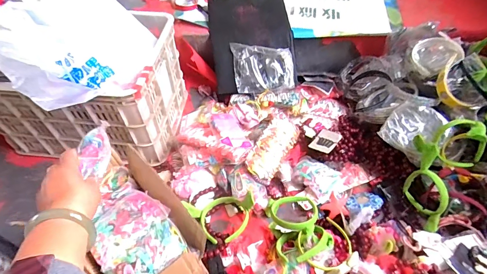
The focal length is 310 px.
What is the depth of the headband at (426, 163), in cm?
76.3
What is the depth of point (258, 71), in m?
0.993
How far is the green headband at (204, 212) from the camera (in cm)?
75.9
